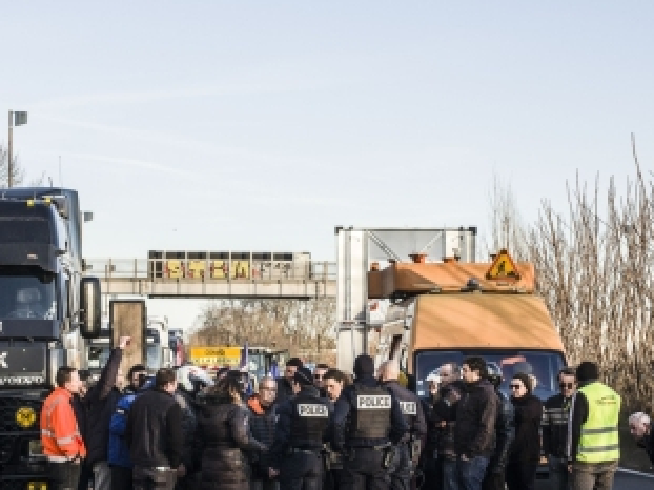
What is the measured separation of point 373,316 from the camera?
83.1 ft

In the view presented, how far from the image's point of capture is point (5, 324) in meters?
17.6

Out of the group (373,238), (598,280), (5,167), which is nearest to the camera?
(373,238)

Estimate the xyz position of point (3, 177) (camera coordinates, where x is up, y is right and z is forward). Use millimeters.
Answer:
(2545, -12230, 61463)

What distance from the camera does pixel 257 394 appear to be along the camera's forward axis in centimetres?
1661

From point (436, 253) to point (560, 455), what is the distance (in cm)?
1029

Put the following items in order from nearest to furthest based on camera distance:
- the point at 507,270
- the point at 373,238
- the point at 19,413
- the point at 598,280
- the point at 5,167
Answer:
1. the point at 19,413
2. the point at 507,270
3. the point at 373,238
4. the point at 598,280
5. the point at 5,167

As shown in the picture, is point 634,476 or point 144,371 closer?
point 144,371

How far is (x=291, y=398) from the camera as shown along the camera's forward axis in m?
15.1

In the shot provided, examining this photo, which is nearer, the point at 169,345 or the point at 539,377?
the point at 539,377

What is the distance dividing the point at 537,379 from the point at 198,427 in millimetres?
5768

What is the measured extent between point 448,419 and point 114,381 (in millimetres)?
3479

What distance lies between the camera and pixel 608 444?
15824 millimetres

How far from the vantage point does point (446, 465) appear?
53.6ft

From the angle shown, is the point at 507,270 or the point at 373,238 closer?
the point at 507,270

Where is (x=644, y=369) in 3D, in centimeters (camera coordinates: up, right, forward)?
(-275, 703, 3636)

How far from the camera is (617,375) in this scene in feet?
124

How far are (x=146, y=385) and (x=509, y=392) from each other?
474 cm

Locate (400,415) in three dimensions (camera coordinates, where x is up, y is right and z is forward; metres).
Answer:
(-1.54, 0.67, 14.77)

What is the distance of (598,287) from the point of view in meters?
39.9

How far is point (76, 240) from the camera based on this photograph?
66.5 ft

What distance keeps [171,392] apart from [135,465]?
770mm

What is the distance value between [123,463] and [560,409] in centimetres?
479
